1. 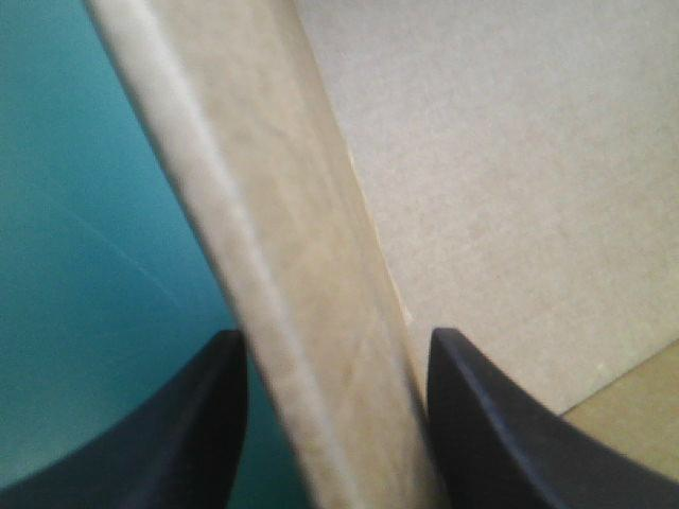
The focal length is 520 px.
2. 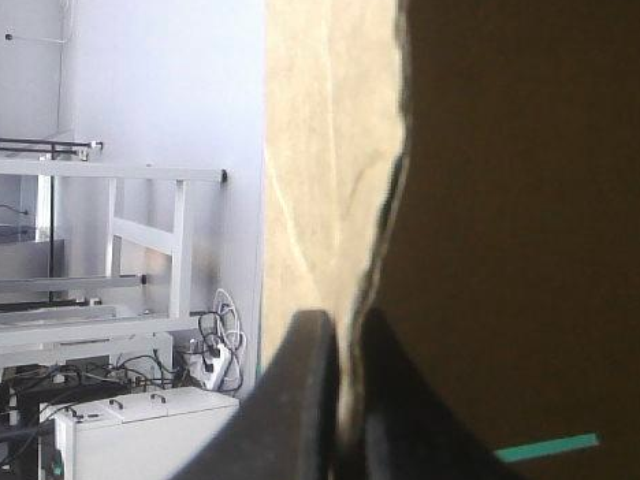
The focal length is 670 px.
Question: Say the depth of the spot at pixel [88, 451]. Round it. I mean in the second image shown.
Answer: 93 in

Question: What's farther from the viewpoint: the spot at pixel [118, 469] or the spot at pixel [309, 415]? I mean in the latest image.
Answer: the spot at pixel [118, 469]

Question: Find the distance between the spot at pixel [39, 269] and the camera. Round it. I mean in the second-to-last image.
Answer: 11 in

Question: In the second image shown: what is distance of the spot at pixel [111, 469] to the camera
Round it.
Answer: 94 in

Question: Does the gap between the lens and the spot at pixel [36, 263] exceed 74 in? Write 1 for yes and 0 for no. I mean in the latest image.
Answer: 1

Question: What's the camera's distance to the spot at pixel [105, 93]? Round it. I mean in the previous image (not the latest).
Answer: 12 in

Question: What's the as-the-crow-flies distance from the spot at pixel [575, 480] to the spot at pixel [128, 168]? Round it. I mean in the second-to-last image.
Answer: 11 in

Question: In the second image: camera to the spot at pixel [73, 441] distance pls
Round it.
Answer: 91 in

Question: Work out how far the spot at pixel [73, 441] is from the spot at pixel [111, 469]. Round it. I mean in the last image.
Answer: 7 in

